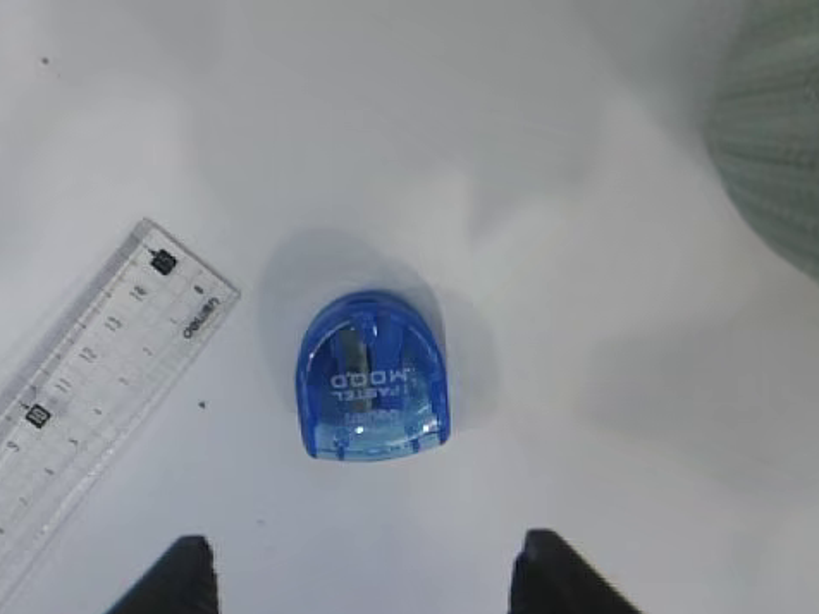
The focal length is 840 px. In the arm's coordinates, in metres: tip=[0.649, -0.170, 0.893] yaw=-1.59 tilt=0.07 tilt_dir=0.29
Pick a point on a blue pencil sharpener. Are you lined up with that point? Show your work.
Blue pencil sharpener: pixel (372, 374)
Going straight down, the gripper lands at: (359, 367)
Offset right in the picture ~ 0.003 m
Offset up in the picture ~ -0.002 m
Picture right, in the arm's axes = (cos(yaw), sin(yaw)) = (cos(-1.59), sin(-1.59)) = (-0.019, -1.000)
Picture up, in the arm's axes = (-sin(yaw), cos(yaw)) = (1.000, -0.019)
Move = offset right * picture right + offset up * picture up = 0.003 * (-0.019, -1.000) + (-0.002) * (1.000, -0.019) = (-0.002, -0.003) m
New position = tip + move = (0.649, -0.170) + (-0.002, -0.003) = (0.647, -0.173) m
Distance to move = sqrt((-0.002)**2 + (-0.003)**2) = 0.004 m
Lined up (within 0.02 m)? 0.004 < 0.02, so yes
